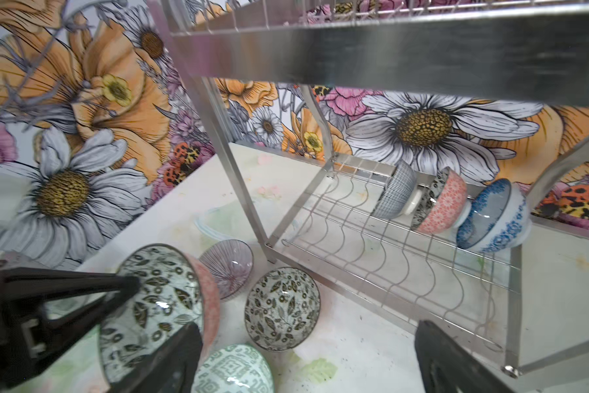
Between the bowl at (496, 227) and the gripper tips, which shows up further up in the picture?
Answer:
the bowl at (496, 227)
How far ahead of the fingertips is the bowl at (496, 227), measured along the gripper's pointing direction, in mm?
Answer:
189 millimeters
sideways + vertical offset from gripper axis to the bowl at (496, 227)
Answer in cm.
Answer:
25.7 centimeters to the right and 6.7 centimeters down
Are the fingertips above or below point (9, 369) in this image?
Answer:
above
